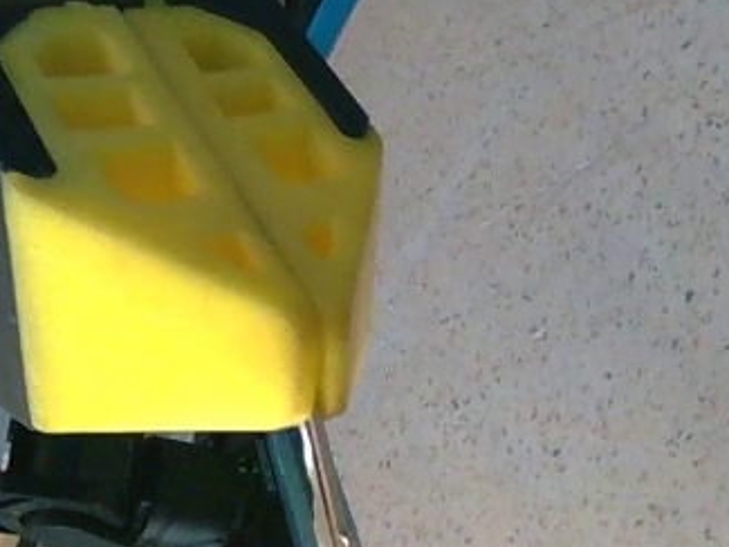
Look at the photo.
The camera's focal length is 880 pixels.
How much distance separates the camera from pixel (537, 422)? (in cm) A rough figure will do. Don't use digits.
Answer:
Thirty-three centimetres
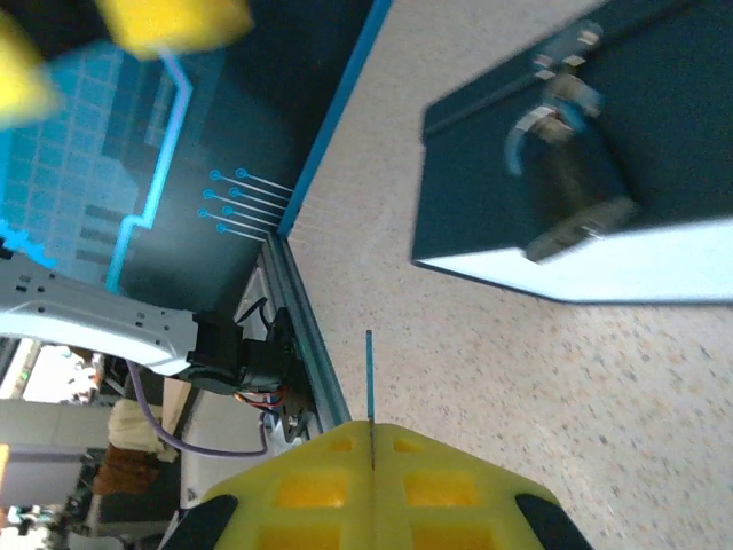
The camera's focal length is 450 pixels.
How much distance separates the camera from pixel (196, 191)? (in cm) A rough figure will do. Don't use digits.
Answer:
Seventy-six centimetres
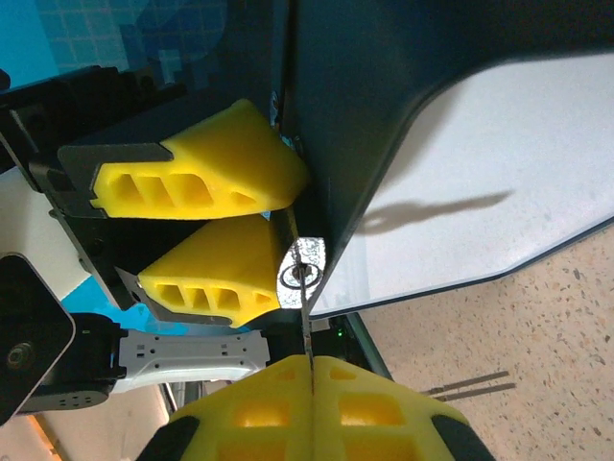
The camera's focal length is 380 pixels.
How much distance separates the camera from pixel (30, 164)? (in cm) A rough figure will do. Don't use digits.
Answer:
Twelve centimetres
